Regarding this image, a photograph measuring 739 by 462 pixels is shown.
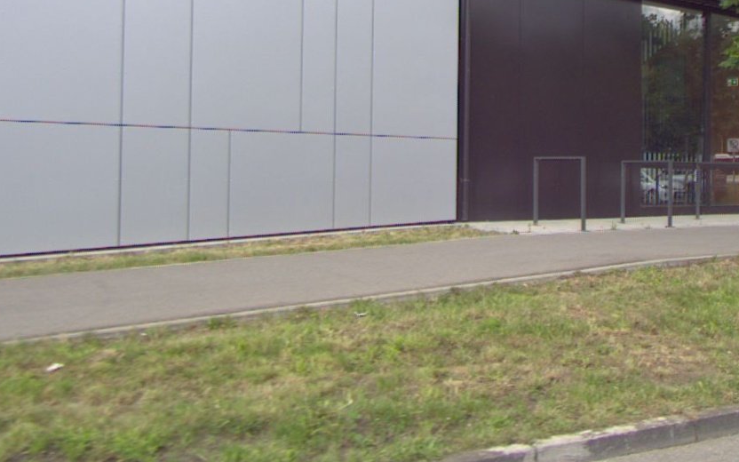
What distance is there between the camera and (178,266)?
7.85 meters

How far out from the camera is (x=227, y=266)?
25.6 feet

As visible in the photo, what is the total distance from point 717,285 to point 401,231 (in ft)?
12.9

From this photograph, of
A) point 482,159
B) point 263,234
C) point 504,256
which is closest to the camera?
point 504,256

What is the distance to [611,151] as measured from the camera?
12704 mm

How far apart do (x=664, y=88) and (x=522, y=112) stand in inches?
346

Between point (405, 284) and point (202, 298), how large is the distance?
144 centimetres

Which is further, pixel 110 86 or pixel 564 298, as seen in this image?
pixel 110 86

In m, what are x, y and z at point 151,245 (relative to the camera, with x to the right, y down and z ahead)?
(-2.12, 0.12, 9.09)

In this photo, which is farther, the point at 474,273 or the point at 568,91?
the point at 568,91

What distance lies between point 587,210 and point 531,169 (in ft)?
6.28

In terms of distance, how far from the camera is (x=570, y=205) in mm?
12376

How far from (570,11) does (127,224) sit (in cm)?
668

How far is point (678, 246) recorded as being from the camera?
8318mm

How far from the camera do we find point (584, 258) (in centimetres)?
744

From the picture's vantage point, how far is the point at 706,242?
8617mm

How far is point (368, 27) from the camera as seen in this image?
33.7 ft

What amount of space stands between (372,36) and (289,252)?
316 centimetres

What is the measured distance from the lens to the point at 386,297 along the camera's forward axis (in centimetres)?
626

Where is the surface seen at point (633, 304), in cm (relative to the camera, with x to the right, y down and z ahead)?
(194, 52, 628)

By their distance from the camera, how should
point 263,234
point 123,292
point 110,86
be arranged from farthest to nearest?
point 263,234 → point 110,86 → point 123,292

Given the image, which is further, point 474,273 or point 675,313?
point 474,273

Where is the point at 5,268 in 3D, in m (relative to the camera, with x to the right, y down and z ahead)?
(-3.04, 0.29, 7.96)
